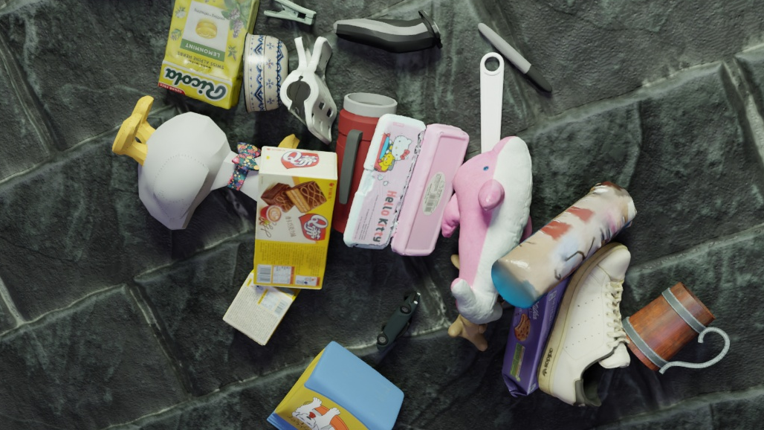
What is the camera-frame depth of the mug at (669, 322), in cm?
96.9
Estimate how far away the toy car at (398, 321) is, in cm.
108.3
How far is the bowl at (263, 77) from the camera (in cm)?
98.4
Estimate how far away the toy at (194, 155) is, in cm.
103.7
